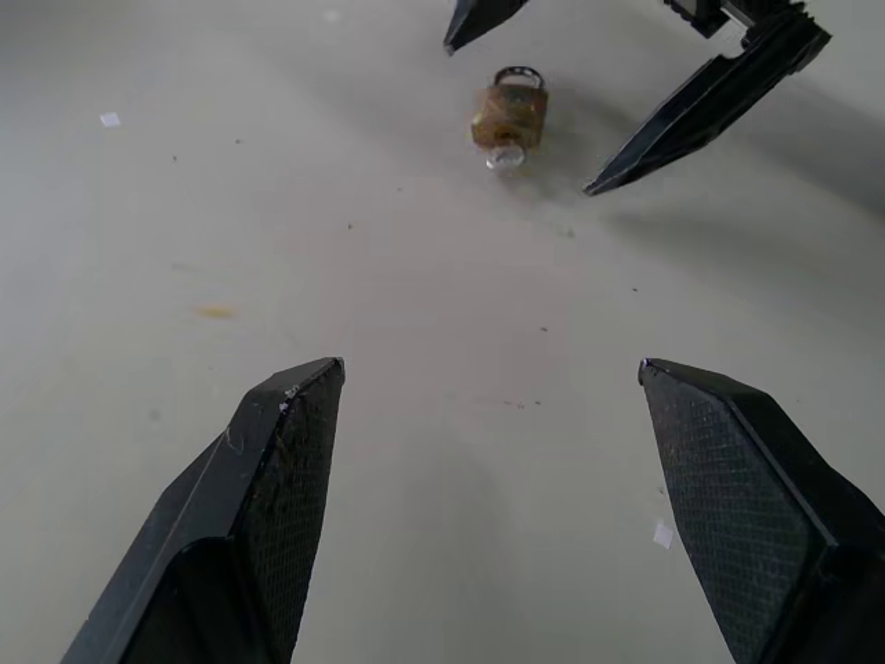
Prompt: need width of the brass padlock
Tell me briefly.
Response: Around 0.025 m across.

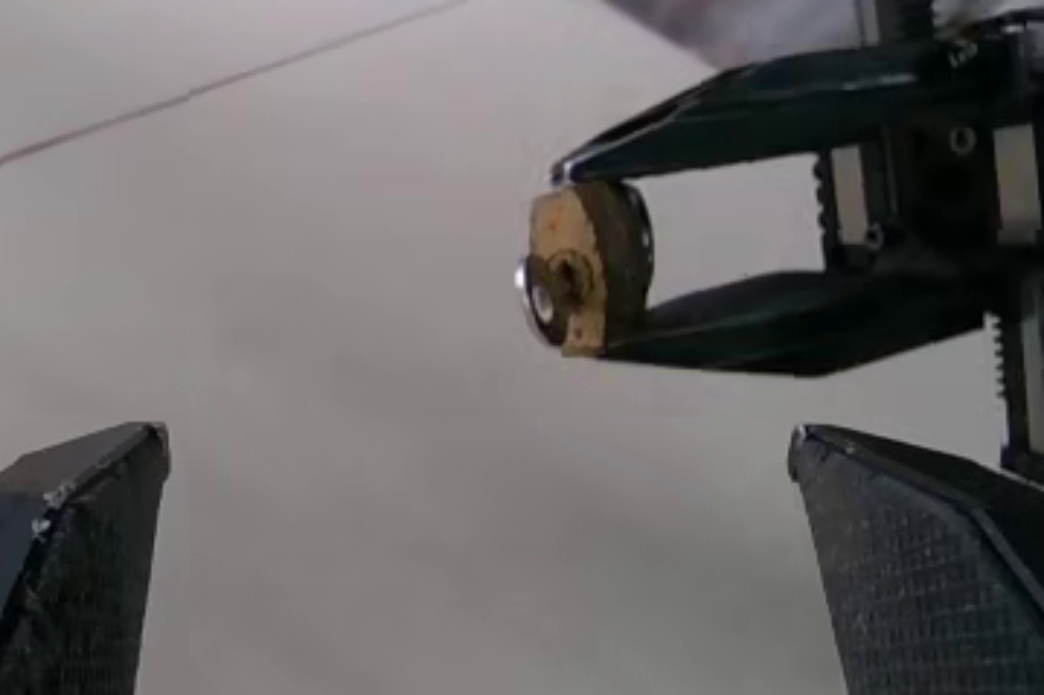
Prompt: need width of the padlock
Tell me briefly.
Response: Around 0.021 m across.

